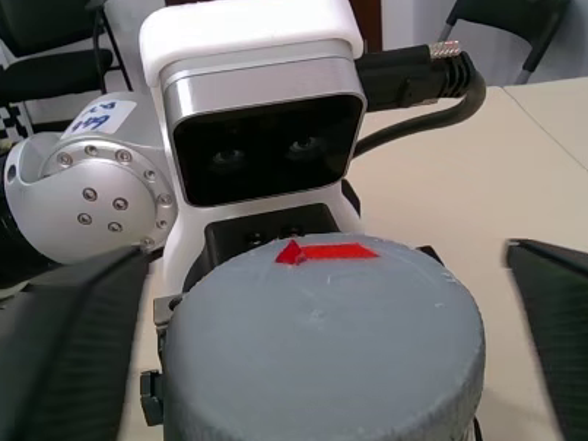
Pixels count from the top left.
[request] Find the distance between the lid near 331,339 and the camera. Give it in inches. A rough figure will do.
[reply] Close to 3 inches.
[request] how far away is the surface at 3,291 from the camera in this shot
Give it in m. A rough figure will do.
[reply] Estimated at 0.26 meters.
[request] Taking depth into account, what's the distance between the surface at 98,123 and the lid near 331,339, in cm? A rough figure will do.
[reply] Looks like 18 centimeters.
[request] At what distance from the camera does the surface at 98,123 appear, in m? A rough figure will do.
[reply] 0.23 meters.
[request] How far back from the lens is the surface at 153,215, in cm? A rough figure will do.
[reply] I'd estimate 23 centimeters.
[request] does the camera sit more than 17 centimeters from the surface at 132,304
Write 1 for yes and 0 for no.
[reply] 0
